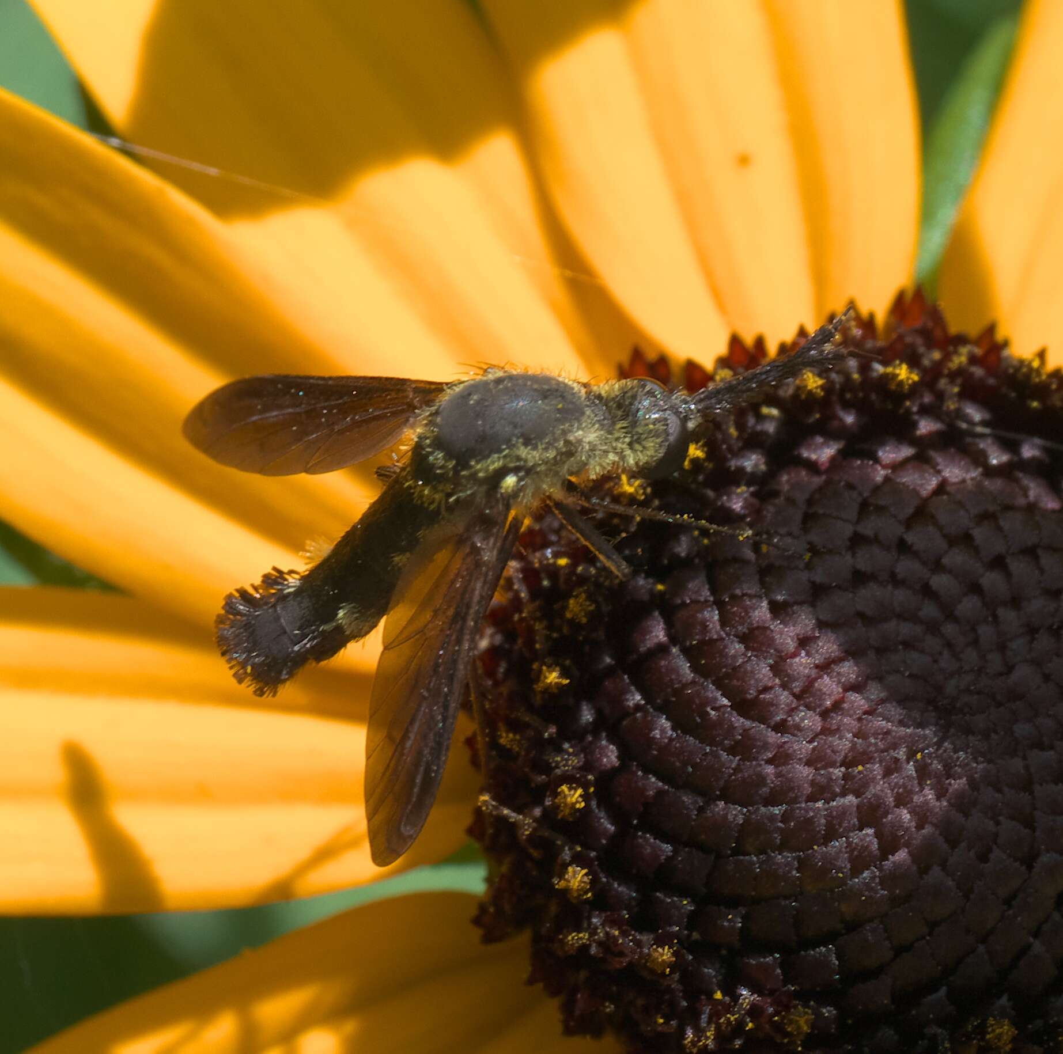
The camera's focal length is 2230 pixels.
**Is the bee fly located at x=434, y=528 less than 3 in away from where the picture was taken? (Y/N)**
Y

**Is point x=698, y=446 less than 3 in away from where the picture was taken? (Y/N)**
Y

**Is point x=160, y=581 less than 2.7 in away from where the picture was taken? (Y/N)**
Y

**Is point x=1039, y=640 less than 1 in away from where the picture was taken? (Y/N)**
N

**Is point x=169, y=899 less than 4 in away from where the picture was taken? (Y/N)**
Y

